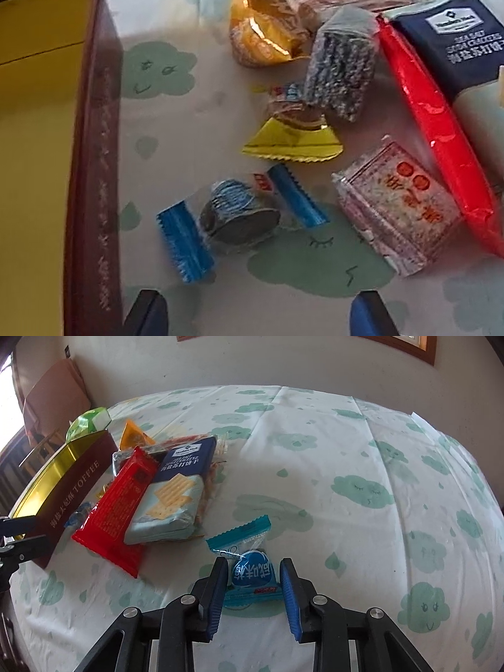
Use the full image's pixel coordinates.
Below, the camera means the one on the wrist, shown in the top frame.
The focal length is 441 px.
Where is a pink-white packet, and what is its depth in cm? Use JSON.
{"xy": [396, 207], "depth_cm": 16.9}
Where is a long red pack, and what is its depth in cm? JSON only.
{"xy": [442, 139], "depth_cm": 15.7}
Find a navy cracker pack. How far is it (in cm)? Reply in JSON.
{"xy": [485, 68], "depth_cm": 19.5}
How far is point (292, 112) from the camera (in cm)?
19.5
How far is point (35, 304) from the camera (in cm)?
17.1
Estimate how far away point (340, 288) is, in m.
0.176
